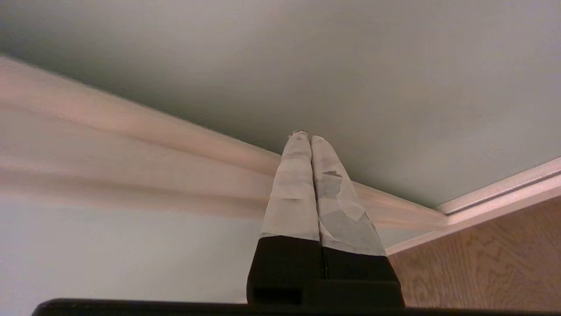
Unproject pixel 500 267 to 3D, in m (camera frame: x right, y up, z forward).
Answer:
(0.457, -0.228, 0.586)

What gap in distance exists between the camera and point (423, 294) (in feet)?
2.14

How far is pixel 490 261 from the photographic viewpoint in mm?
598

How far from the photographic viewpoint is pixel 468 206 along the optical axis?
1.894ft

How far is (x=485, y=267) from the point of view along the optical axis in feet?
1.97

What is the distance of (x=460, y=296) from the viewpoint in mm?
612

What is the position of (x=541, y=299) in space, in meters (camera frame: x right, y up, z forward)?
(0.500, -0.273, 0.542)

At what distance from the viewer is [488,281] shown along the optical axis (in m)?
0.59

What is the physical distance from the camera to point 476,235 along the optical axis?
24.49 inches

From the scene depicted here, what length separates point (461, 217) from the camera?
0.60 m

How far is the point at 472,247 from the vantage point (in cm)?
62.1

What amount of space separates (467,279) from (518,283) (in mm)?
87

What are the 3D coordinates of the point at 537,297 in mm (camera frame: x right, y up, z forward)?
(497, -272, 545)
